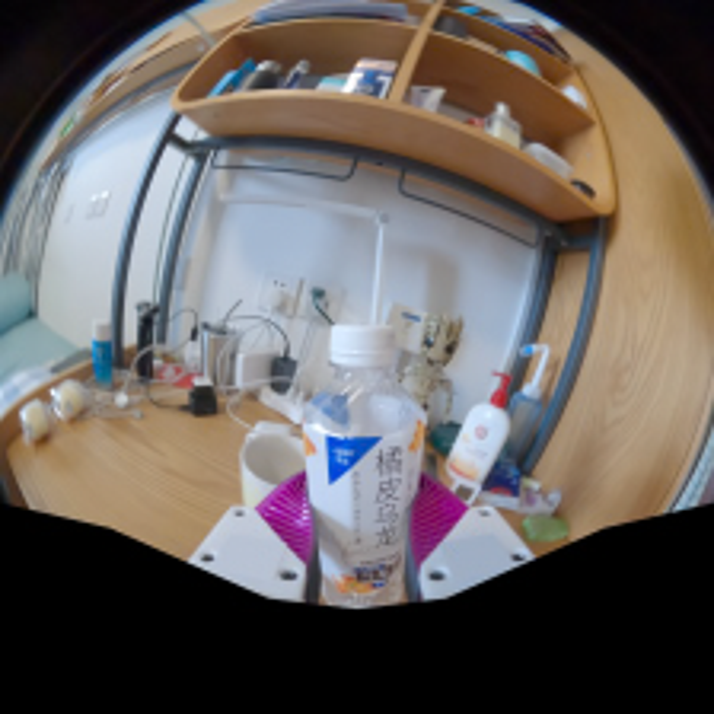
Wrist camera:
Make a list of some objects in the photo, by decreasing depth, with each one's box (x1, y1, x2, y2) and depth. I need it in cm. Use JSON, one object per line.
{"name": "black power adapter", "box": [271, 357, 296, 395], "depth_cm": 49.4}
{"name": "white power strip", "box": [258, 386, 303, 424], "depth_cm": 48.6}
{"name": "robot figurine", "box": [389, 306, 462, 427], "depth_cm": 44.3}
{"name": "black power adapter", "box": [185, 379, 217, 418], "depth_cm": 40.1}
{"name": "white pump bottle", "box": [446, 373, 510, 504], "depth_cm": 38.1}
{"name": "white mug", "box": [239, 430, 306, 507], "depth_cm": 28.8}
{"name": "green soap bar", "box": [523, 516, 567, 542], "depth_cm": 28.6}

